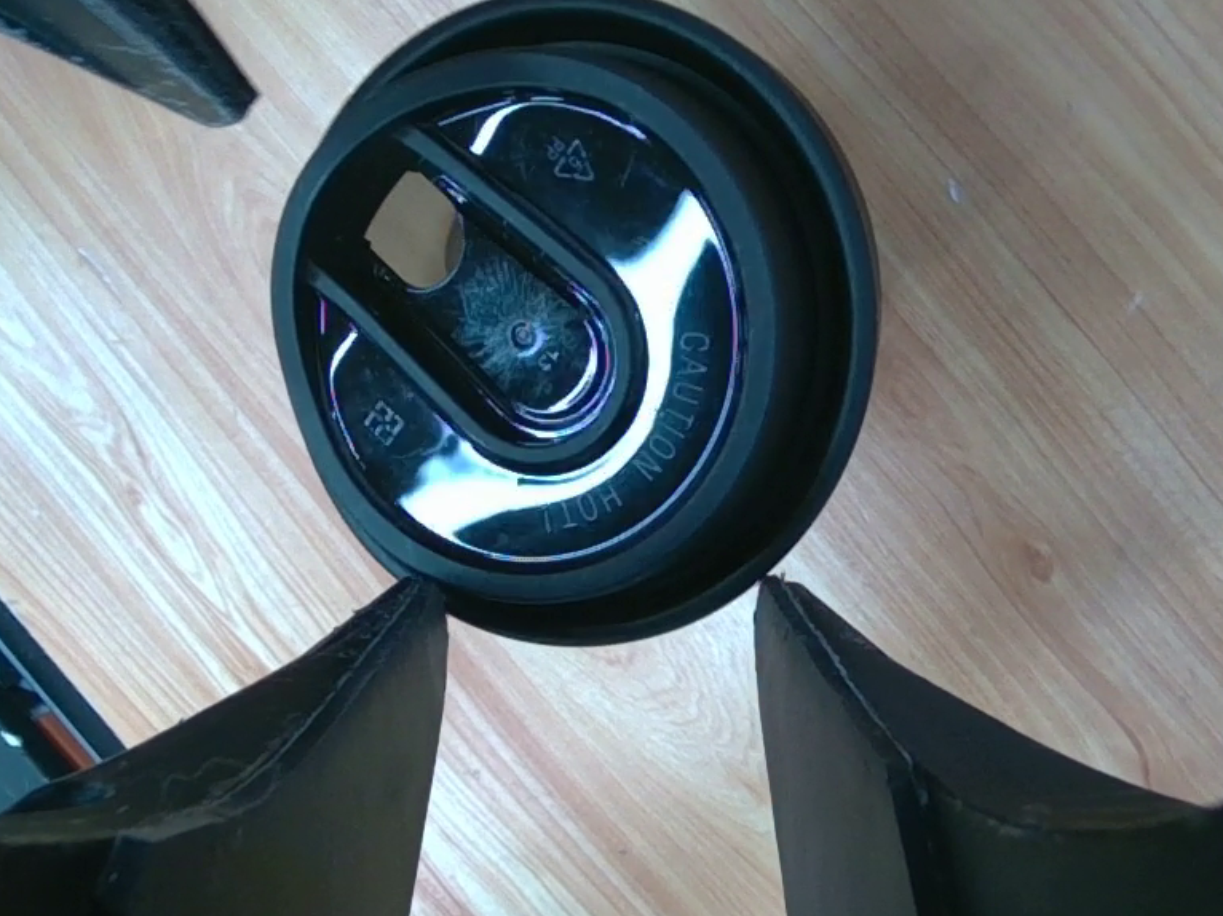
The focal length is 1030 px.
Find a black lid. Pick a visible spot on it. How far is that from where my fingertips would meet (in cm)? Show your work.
Where the fingertips would meet: pixel (594, 600), depth ≈ 14.9 cm
Black lid: pixel (580, 402), depth ≈ 13.3 cm
Ahead = object depth - fingertip depth = 13.3 - 14.9 = -1.6 cm
Right of the fingertips ≈ -0.2 cm
Down from the fingertips ≈ -2.7 cm
Distance = √(ahead² + right² + down²) = √((-1.6)² + (-0.2)² + (-2.7)²) = 3.1 cm
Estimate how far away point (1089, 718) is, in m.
0.230
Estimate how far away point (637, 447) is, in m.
0.131
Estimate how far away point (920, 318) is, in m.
0.218
